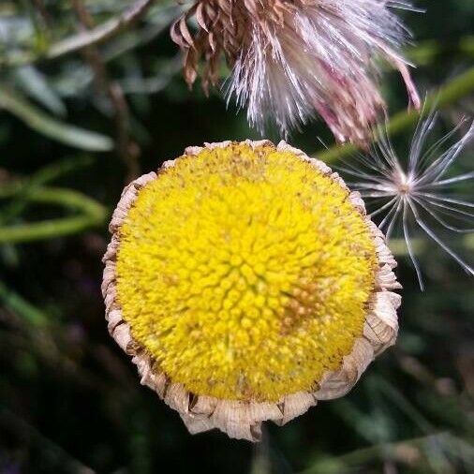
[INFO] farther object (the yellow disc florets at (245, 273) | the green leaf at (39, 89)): the green leaf
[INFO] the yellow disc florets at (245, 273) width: 1.6 cm
